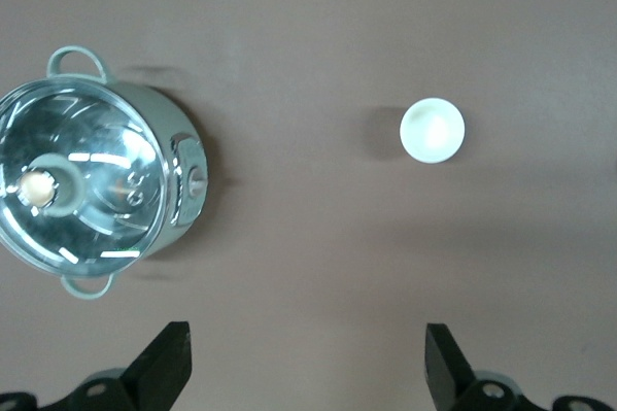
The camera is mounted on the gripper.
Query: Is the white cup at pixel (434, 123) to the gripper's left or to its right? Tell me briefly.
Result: For the white cup at pixel (434, 123), it's right.
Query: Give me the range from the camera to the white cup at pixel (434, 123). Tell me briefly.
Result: Its depth is about 49.4 centimeters.
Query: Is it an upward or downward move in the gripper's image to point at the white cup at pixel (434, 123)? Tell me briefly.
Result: Should be up.
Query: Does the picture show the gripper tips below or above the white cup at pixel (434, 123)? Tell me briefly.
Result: In the picture, the gripper tips are below the white cup at pixel (434, 123).
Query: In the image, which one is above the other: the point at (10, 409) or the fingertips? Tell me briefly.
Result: In the image, the fingertips are above the point at (10, 409).
